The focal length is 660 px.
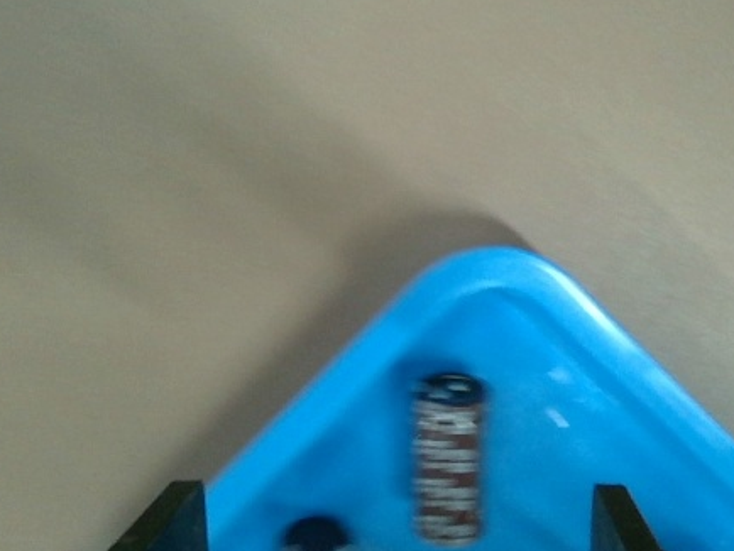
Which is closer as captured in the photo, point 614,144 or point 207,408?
point 614,144

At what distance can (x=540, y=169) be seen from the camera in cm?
23.8

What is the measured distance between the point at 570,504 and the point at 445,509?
0.065m

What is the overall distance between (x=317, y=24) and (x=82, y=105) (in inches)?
3.49

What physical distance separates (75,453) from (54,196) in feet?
0.349

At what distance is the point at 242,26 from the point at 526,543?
236 mm

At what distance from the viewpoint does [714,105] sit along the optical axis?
0.227m

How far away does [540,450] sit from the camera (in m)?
0.265

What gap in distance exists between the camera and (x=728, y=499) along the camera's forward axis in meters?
0.263

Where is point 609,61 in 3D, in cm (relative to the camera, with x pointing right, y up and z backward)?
(8.7, 7.7, -22.6)

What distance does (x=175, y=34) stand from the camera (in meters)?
0.235

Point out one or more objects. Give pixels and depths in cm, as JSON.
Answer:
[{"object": "tray floor", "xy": [553, 418], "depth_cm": 26.1}]

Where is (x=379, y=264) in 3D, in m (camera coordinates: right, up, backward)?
(0.005, 0.004, -0.252)

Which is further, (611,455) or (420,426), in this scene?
(611,455)

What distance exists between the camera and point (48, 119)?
0.246 metres

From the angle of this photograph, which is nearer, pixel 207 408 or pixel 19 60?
pixel 19 60

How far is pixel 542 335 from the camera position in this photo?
0.251 meters

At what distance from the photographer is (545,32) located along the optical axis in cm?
22.5
